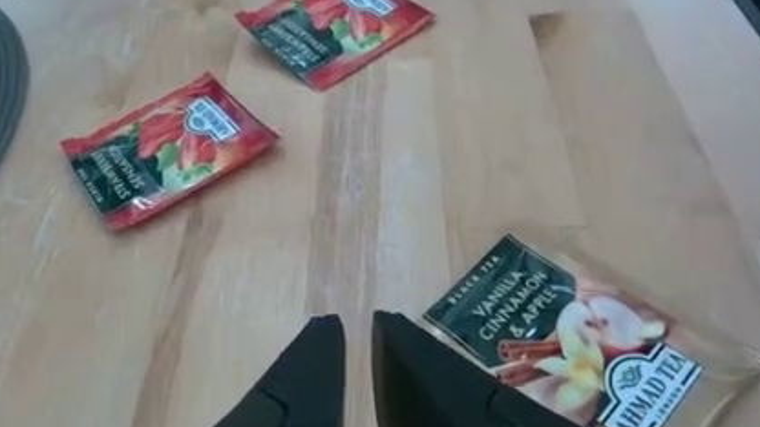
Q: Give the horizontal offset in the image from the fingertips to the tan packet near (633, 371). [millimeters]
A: Estimate: 81 millimeters right.
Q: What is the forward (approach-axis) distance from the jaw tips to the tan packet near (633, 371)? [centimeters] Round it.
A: Approximately 4 centimeters.
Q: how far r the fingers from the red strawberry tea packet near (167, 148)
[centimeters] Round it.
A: My estimate: 16 centimeters.
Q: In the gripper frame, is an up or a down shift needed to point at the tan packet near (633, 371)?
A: You'd move down.
